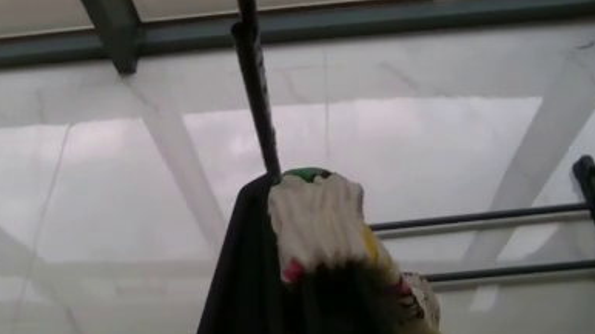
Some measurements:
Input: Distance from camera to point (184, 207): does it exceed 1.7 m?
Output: No.
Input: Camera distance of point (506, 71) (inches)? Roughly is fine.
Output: 56 in or so.
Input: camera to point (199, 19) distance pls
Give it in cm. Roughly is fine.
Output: 152 cm or so.
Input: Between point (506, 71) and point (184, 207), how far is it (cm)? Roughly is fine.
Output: Just about 93 cm.
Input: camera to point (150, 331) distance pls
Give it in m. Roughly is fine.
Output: Around 1.10 m.
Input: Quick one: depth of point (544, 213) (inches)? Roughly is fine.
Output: Approximately 47 in.
